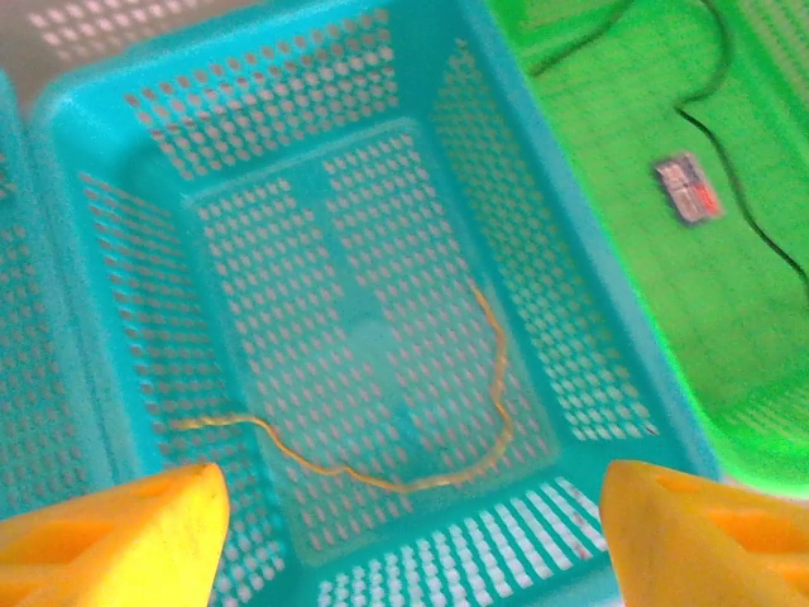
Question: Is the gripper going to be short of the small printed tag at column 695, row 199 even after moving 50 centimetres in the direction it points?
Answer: Nope

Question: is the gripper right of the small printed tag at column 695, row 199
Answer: Nope

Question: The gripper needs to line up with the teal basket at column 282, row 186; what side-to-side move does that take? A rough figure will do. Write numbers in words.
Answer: Left nine centimetres

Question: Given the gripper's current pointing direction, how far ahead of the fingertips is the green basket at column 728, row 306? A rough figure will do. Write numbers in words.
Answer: Twenty-five centimetres

